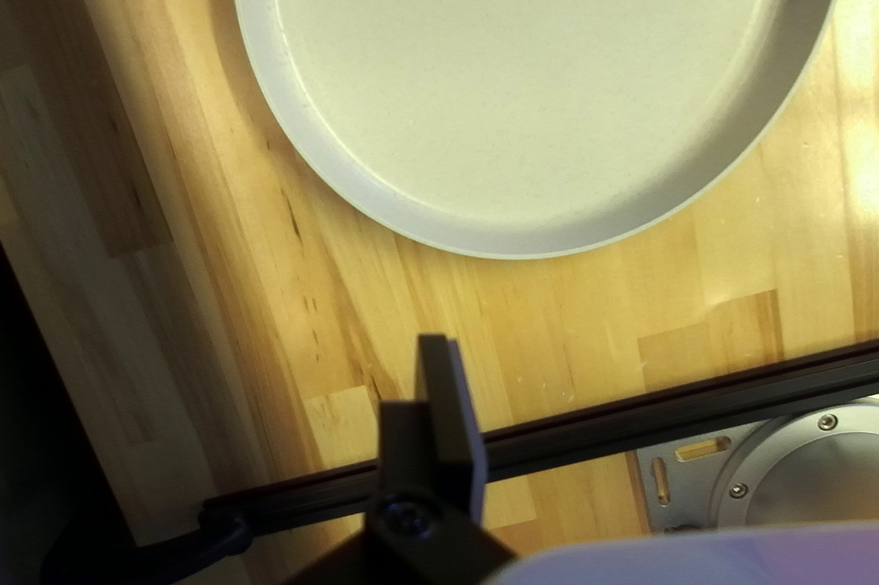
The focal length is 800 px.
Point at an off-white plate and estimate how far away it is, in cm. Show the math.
Pixel: (522, 90)
Edges: (268, 101), (784, 101)
Apparent size = 784 - 268 = 516 px
True size: about 22.3 cm
Distance from the camera = focal length * true size / apparent size = 800 * 22.3 / 516 = 34.6 cm
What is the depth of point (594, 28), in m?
0.351
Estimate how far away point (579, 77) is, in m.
0.358
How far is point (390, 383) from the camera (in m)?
0.419
